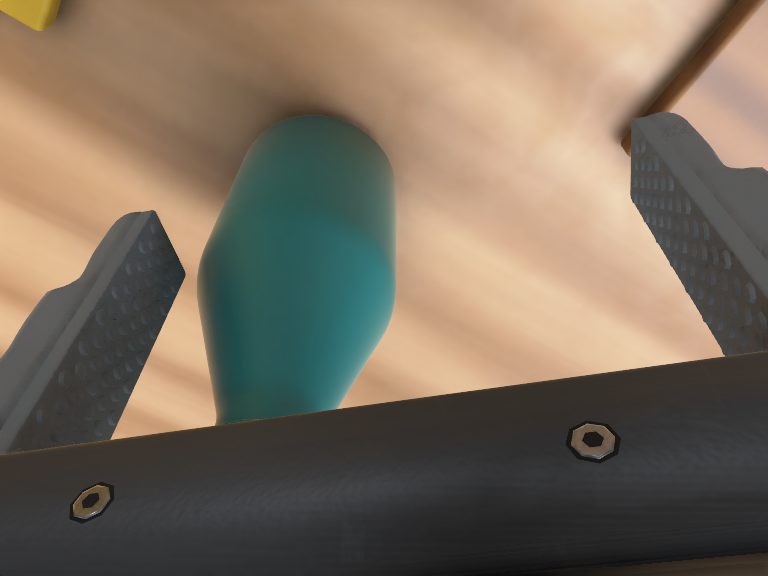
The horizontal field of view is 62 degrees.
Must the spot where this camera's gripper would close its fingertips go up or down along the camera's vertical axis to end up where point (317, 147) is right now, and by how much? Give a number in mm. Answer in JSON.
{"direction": "up", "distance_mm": 21}

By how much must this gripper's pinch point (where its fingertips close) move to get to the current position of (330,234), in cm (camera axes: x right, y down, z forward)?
(-1.4, 0.7, 0.3)

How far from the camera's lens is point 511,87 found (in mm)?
203

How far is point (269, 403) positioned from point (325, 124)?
10.4cm

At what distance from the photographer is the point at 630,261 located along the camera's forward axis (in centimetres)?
24.1

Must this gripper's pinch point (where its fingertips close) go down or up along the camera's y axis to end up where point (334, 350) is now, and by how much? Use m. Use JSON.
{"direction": "down", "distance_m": 0.034}

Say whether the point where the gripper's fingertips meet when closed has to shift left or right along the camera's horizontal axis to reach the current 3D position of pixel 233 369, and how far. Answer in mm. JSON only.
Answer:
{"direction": "left", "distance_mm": 33}

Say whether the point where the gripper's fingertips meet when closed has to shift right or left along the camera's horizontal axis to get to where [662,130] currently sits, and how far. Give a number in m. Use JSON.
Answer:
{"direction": "right", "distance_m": 0.055}

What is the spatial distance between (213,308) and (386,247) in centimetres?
4.8

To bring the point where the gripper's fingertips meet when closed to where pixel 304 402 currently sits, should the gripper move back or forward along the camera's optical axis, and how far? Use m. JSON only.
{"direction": "back", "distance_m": 0.020}

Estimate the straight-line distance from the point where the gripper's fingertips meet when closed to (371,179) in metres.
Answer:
0.038

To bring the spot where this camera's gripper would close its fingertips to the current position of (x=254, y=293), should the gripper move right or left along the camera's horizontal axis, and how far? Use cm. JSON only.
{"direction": "left", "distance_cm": 3.0}

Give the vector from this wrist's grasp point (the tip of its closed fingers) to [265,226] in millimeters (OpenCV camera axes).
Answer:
(-30, 5, 2)

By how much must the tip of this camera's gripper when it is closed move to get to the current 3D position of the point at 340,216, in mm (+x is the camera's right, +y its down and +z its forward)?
(-12, 2, 9)

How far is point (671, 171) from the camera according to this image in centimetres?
11.8

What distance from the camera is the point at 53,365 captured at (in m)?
0.110

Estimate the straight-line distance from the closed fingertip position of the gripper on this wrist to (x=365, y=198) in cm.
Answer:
2.5

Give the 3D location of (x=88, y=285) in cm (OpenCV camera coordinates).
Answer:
(-5.9, -0.1, 12.8)

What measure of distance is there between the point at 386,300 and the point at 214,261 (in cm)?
4.4

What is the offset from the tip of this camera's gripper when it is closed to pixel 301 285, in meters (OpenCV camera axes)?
(-0.020, 0.020, -0.007)
